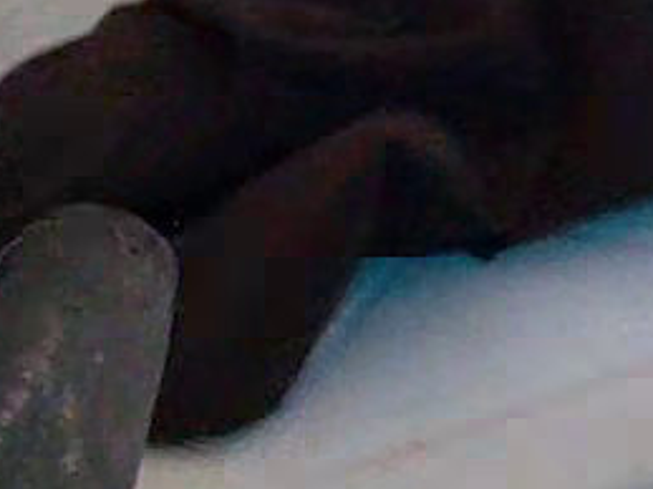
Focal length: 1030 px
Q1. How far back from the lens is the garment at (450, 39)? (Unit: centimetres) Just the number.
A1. 25.7

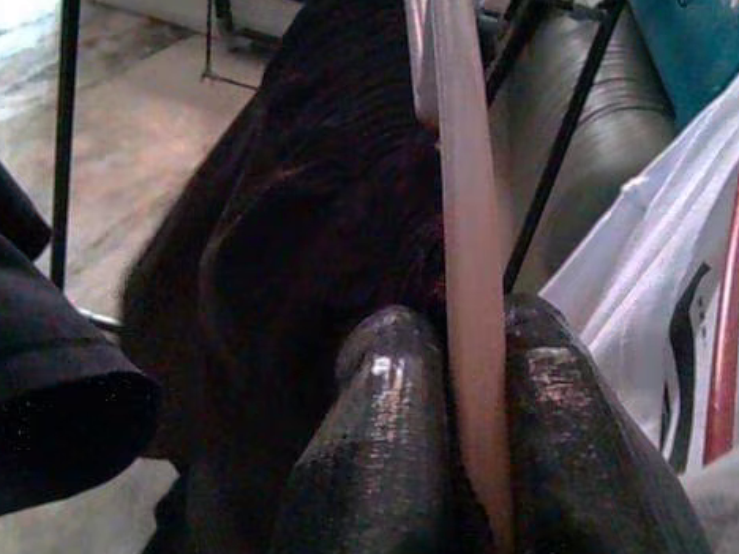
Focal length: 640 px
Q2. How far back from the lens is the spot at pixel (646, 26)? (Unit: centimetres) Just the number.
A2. 82.4

